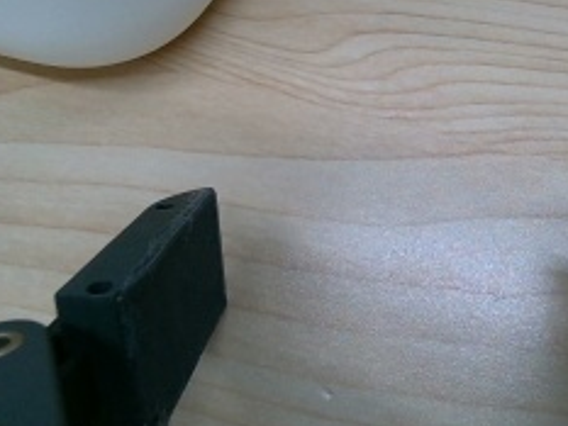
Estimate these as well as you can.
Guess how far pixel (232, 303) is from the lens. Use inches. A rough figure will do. 4 in
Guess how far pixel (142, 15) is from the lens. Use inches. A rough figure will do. 4 in
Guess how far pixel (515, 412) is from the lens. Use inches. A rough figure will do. 4 in
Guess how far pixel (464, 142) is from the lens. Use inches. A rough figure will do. 5 in
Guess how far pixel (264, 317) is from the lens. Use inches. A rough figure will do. 4 in
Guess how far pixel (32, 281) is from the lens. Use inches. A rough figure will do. 4 in
